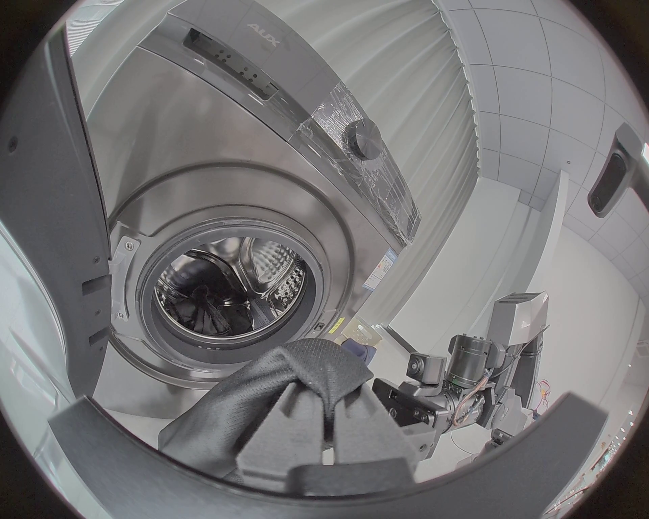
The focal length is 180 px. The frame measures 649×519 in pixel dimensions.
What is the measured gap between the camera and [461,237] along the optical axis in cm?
206.1

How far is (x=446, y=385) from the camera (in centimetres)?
14.6

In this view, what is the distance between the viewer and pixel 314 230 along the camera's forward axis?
27.2cm

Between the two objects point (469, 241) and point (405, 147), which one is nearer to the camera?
point (405, 147)

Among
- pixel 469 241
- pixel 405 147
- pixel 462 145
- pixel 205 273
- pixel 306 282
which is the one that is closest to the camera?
pixel 306 282

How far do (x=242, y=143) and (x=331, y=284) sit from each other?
279 millimetres

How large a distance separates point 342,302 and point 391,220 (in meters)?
0.209

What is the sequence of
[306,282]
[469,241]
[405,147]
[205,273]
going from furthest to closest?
[469,241] > [405,147] > [205,273] > [306,282]

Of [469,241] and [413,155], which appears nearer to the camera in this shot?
[413,155]

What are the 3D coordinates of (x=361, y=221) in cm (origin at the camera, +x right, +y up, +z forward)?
(6.4, 6.5, 29.6)

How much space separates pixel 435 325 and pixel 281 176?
2576 millimetres

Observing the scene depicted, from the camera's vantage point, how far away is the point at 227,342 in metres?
0.357

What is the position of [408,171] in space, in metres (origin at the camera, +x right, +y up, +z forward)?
(0.603, 0.630, 1.108)

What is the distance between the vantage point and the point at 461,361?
0.486ft

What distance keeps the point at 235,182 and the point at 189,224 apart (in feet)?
0.236

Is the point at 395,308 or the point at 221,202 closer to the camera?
the point at 221,202

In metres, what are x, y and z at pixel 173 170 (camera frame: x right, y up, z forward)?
(-0.149, 0.088, 0.129)

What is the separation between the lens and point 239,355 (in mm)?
341

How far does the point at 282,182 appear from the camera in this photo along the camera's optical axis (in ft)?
0.675

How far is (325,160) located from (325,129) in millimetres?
40

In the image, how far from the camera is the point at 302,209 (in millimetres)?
242

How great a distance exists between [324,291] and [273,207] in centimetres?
19.1

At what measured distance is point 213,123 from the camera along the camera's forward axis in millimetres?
126
